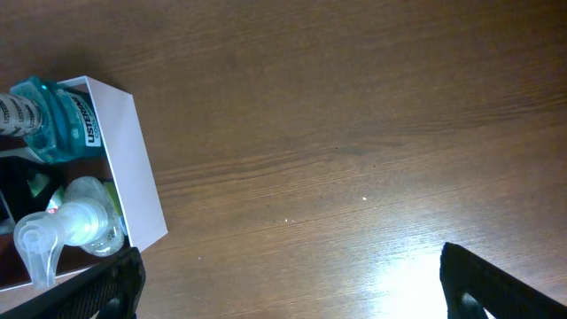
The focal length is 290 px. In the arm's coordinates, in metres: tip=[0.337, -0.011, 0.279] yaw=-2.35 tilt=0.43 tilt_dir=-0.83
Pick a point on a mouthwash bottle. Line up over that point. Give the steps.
Mouthwash bottle: pixel (48, 115)
Spot straight below the gripper: (277, 185)
Error right in the picture ~ -0.198 m
Error up in the picture ~ 0.072 m
Picture right, in the arm's axes = (cos(yaw), sin(yaw)) = (cos(-2.35), sin(-2.35)) = (-0.703, -0.711)
Picture up, in the arm's axes = (-sin(yaw), cos(yaw)) = (0.711, -0.703)
Move = error right * picture right + error up * picture up = -0.198 * (-0.703, -0.711) + 0.072 * (0.711, -0.703) = (0.190, 0.090) m
Target = tip + move = (0.337, -0.011) + (0.190, 0.090) = (0.527, 0.079) m
Length of the move = sqrt(0.190**2 + 0.090**2) = 0.210 m
Already lined up (within 0.02 m)? 0.210 >= 0.02, so no
